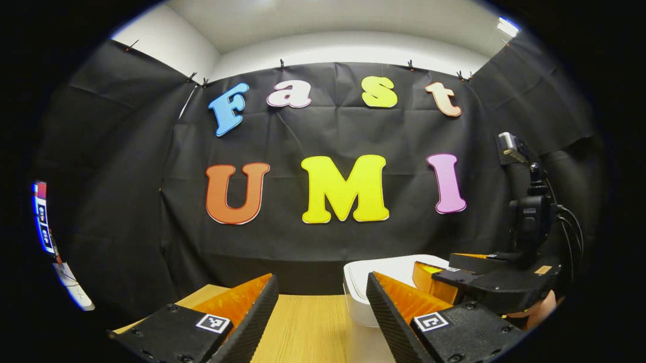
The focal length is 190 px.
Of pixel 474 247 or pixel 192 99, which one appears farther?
pixel 192 99

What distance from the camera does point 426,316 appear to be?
0.060 metres

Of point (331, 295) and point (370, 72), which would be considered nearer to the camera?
point (331, 295)

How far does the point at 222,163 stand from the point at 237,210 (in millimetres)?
248

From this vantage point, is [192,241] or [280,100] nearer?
[192,241]

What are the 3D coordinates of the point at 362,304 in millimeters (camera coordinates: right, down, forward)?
(47, 164, 177)

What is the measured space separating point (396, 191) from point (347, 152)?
26.3 centimetres

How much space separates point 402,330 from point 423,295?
43 millimetres

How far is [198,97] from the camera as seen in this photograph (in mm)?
819

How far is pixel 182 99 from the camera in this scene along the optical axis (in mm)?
758

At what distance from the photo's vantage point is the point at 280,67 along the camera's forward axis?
892mm

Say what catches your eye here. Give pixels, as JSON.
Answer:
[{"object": "table", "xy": [303, 347]}]

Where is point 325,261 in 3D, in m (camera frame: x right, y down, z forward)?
(0.010, 0.326, 0.625)

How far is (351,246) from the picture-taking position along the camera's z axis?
65.0 cm

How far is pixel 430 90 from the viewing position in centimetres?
81.8

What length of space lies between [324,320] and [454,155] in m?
0.901

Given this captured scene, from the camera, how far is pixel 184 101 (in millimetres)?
773

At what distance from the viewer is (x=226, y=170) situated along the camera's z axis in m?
0.727
